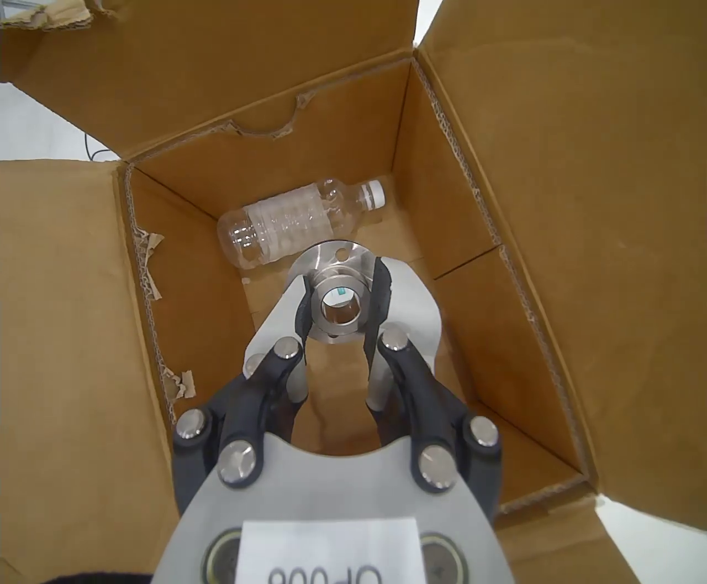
pixel (466, 90) camera depth:
14.9 centimetres
3D dist pixel (99, 432) to pixel (466, 90):
29.7 centimetres
pixel (121, 486) to pixel (536, 390) straight line:
25.7 centimetres
depth reading for pixel (261, 119):
19.8 centimetres
depth offset pixel (299, 64) relative to pixel (278, 316):
6.2 centimetres
real distance pixel (299, 64) to pixel (278, 316):
16.9 centimetres
